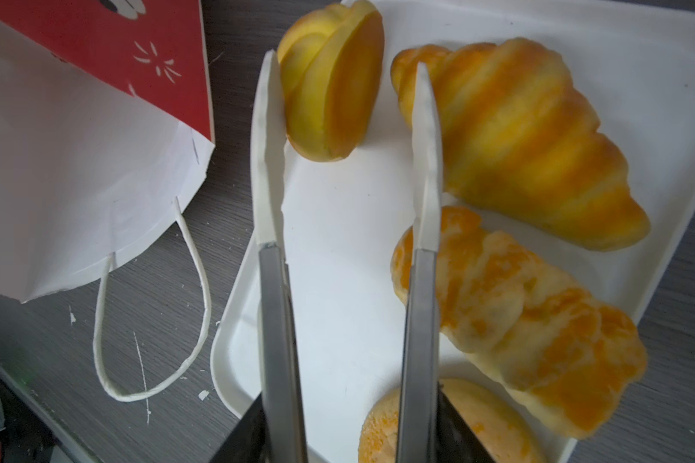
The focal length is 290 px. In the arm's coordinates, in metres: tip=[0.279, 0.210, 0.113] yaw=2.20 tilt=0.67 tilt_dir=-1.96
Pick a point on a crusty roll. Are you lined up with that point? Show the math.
Crusty roll: at (520, 316)
Spot straight below the gripper: (348, 401)
Error right in the image ≈ 0.058 m
Error up in the image ≈ 0.021 m
Image right, in the arm's axes = (cos(yaw), sin(yaw)) = (cos(2.20), sin(2.20)) = (-0.589, 0.808)
Image up, in the arm's axes = (-sin(yaw), cos(yaw)) = (-0.808, -0.589)
Move = error right × image right + error up × image up = 0.058 × (-0.589, 0.808) + 0.021 × (-0.808, -0.589) = (-0.051, 0.034) m
Goal = tip + move = (0.279, 0.210) + (-0.051, 0.034) = (0.228, 0.244) m
Length of the move = √((-0.051)² + 0.034²) = 0.061 m
Lined up (within 0.02 m)? 0.061 ≥ 0.02, so no
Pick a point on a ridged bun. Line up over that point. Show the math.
Ridged bun: at (333, 79)
Spot straight below the gripper: (348, 401)
Error right in the image ≈ -0.017 m
Error up in the image ≈ 0.121 m
Image right, in the arm's axes = (cos(yaw), sin(yaw)) = (cos(2.20), sin(2.20)) = (-0.589, 0.808)
Image up, in the arm's axes = (-sin(yaw), cos(yaw)) = (-0.808, -0.589)
Move = error right × image right + error up × image up = -0.017 × (-0.589, 0.808) + 0.121 × (-0.808, -0.589) = (-0.088, -0.085) m
Goal = tip + move = (0.279, 0.210) + (-0.088, -0.085) = (0.191, 0.125) m
Length of the move = √((-0.088)² + (-0.085)²) = 0.122 m
Already lined up (within 0.02 m)? 0.122 ≥ 0.02, so no
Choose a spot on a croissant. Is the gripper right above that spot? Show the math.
Croissant: at (520, 142)
Spot straight below the gripper: (348, 401)
Error right in the image ≈ 0.061 m
Error up in the image ≈ 0.092 m
Image right, in the arm's axes = (cos(yaw), sin(yaw)) = (cos(2.20), sin(2.20)) = (-0.589, 0.808)
Image up, in the arm's axes = (-sin(yaw), cos(yaw)) = (-0.808, -0.589)
Move = error right × image right + error up × image up = 0.061 × (-0.589, 0.808) + 0.092 × (-0.808, -0.589) = (-0.110, -0.005) m
Goal = tip + move = (0.279, 0.210) + (-0.110, -0.005) = (0.169, 0.205) m
Length of the move = √((-0.110)² + (-0.005)²) = 0.110 m
Lined up (within 0.02 m)? 0.110 ≥ 0.02, so no
